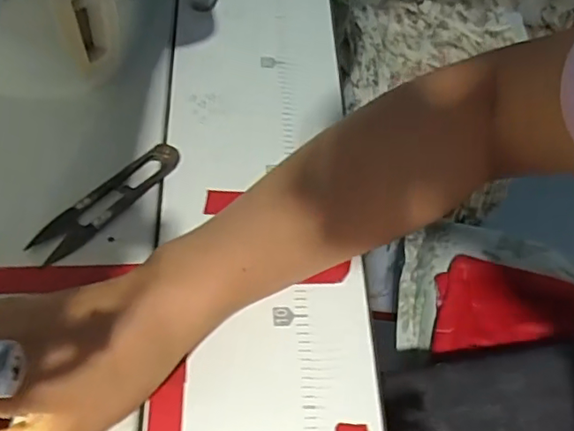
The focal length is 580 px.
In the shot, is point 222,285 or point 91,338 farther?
point 222,285

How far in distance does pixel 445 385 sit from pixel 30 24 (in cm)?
38.8

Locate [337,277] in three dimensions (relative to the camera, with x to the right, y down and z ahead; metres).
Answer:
(0.029, 0.035, 0.327)

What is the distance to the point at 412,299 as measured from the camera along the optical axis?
64.3cm

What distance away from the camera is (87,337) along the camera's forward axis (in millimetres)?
245

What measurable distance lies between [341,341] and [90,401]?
0.131 meters

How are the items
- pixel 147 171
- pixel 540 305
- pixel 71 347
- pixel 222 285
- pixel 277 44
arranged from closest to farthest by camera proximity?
1. pixel 71 347
2. pixel 222 285
3. pixel 147 171
4. pixel 277 44
5. pixel 540 305

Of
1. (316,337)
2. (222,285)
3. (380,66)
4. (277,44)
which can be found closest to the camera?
(222,285)

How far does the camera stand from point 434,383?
1.517ft

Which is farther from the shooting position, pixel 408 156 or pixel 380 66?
pixel 380 66

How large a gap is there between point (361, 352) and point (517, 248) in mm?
376

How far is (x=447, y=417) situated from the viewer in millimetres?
442

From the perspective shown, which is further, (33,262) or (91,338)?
(33,262)

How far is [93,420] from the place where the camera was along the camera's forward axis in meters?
0.249

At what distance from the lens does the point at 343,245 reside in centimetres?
31.1

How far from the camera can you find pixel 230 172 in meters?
0.367

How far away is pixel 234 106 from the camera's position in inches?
15.75

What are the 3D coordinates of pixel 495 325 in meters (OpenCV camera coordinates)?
(0.207, 0.109, 0.570)

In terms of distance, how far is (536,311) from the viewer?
1.865 feet

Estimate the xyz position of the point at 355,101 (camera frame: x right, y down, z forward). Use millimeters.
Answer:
(98, -164, 828)

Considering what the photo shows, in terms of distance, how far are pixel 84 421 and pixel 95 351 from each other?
0.031m

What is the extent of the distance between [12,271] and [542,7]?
1.744 m

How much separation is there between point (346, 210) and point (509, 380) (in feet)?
0.816
